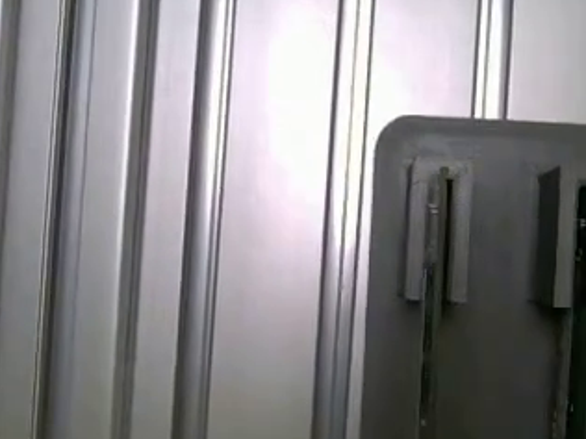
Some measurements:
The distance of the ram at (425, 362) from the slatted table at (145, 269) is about eight centimetres.
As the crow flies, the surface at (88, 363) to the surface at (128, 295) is two centimetres.
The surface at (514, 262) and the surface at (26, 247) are fourteen centimetres apart.
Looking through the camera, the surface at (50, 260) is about twenty-two centimetres away.
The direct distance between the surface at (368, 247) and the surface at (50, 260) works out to nine centimetres.
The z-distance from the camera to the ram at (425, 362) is nineteen centimetres.
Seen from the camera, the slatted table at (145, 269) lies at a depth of twenty-one centimetres.
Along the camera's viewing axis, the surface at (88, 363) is twenty-one centimetres out.
